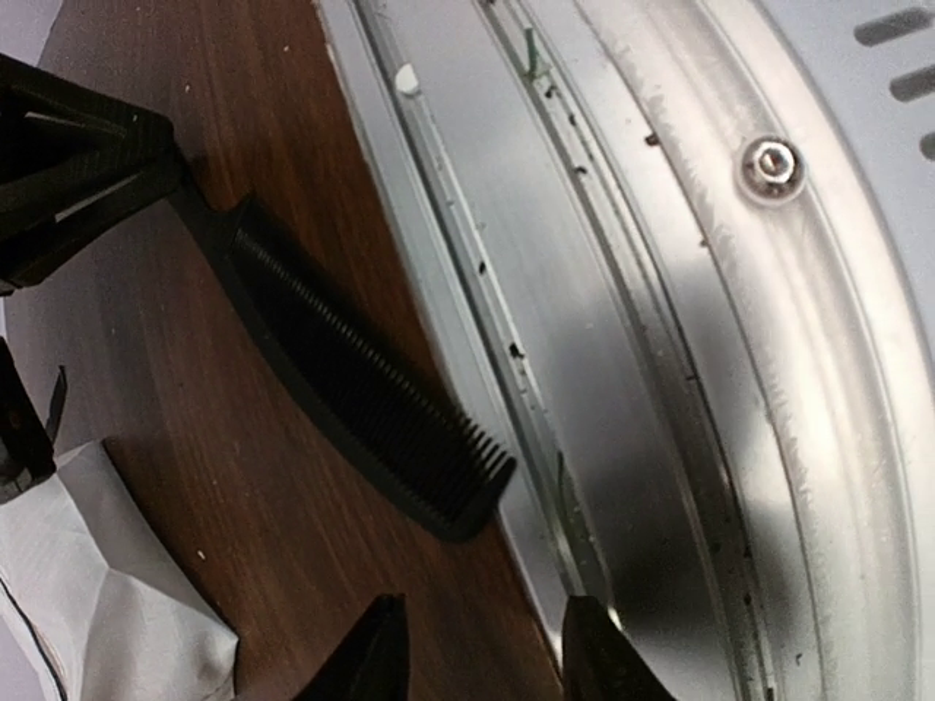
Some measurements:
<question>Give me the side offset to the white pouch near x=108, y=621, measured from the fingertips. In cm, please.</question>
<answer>left: 14.9 cm</answer>
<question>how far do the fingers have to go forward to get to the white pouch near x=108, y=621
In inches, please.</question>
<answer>about 0.8 in</answer>
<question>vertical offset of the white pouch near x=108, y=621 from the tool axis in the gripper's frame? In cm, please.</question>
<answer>down: 6.3 cm</answer>
